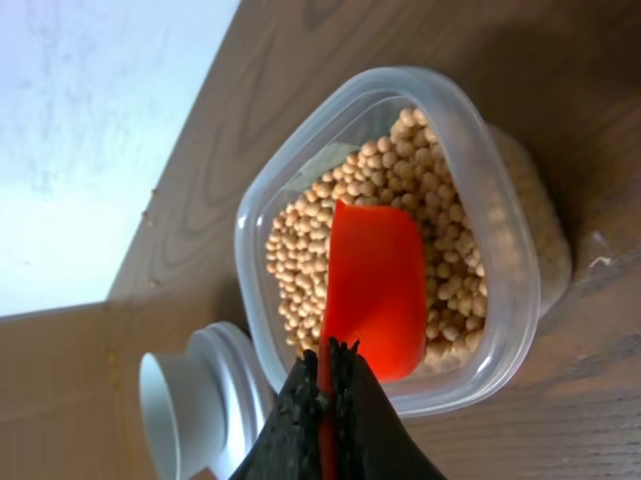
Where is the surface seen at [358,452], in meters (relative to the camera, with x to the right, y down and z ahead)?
(0.005, 0.030, 0.060)

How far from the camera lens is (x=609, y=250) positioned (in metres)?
0.158

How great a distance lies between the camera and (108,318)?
1090 millimetres

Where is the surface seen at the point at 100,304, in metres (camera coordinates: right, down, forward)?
(-0.566, 0.167, 1.109)

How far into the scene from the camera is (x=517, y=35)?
0.179 metres

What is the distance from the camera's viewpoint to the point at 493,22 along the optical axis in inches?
7.34

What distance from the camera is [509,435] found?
0.198 metres

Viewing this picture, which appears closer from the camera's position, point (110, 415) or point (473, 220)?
point (473, 220)

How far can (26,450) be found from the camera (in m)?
0.939

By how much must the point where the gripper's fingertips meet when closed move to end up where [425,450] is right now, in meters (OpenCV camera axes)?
(0.059, 0.083, 0.147)

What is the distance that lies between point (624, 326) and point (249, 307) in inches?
6.72

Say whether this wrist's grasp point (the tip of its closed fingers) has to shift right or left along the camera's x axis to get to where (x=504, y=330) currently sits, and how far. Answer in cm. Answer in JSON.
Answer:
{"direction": "right", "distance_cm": 5.1}

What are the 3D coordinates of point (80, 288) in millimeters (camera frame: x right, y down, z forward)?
(-538, 109, 965)

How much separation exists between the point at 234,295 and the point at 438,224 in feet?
1.030

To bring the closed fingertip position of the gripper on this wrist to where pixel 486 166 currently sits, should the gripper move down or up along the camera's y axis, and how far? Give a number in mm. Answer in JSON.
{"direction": "up", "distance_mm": 55}

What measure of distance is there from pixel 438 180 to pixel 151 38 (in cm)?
34.1

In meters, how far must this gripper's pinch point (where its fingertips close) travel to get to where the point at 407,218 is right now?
0.074

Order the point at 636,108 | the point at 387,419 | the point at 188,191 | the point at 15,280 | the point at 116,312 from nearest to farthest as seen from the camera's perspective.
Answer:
the point at 387,419
the point at 636,108
the point at 188,191
the point at 15,280
the point at 116,312

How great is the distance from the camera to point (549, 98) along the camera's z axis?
17.0 centimetres

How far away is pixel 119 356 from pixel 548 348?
103.5 cm

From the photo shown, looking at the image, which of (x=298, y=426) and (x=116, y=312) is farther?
(x=116, y=312)

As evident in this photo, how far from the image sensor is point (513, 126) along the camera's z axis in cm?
18.4

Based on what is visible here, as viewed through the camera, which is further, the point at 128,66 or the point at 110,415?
the point at 110,415

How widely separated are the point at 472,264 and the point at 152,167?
1.730 feet

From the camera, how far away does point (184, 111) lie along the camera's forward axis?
492 mm

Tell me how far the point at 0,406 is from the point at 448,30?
45.84 inches

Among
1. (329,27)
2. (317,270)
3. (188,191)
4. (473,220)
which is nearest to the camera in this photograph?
(473,220)
